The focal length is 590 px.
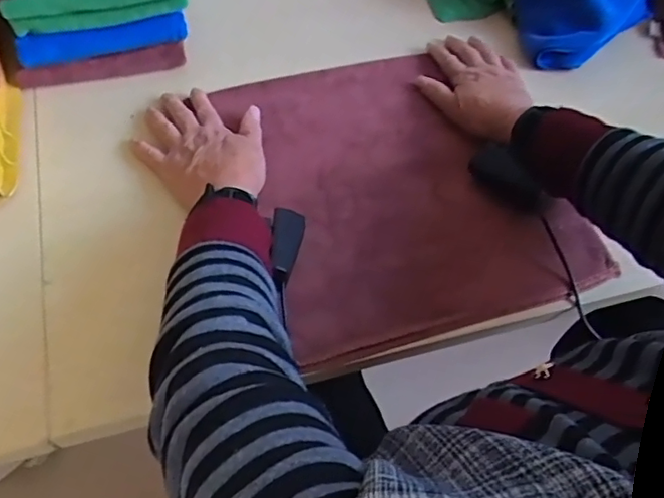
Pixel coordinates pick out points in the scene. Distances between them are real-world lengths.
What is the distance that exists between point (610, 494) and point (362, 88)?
20.95 inches

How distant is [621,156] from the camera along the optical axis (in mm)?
473

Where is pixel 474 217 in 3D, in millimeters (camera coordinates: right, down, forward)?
(136, -30, 564)

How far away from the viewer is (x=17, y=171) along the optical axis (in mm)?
568

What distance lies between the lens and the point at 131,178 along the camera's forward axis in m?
0.56

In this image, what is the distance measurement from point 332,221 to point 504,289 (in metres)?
0.17

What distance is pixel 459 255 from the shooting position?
1.785 ft

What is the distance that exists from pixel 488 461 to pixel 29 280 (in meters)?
0.43

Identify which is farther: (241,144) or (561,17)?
(561,17)

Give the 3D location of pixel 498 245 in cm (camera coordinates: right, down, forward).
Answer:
(15.4, -0.3, 55.2)

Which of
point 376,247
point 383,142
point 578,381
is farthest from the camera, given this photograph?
point 383,142

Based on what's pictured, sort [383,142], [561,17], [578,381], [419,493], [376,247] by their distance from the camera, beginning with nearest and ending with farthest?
1. [419,493]
2. [578,381]
3. [376,247]
4. [383,142]
5. [561,17]

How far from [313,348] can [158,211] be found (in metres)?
0.19

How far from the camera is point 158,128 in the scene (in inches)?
23.18

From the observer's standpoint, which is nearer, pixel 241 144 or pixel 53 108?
pixel 241 144

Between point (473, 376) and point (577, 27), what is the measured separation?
44.7cm

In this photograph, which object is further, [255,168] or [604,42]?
[604,42]

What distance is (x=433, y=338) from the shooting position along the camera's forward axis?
0.50 m

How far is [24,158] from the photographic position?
1.915ft

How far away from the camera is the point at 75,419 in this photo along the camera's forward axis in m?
0.45

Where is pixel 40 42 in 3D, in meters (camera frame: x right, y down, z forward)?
(-0.295, -0.209, 0.601)

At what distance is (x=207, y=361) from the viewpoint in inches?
12.24

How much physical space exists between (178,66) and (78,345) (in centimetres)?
32.8
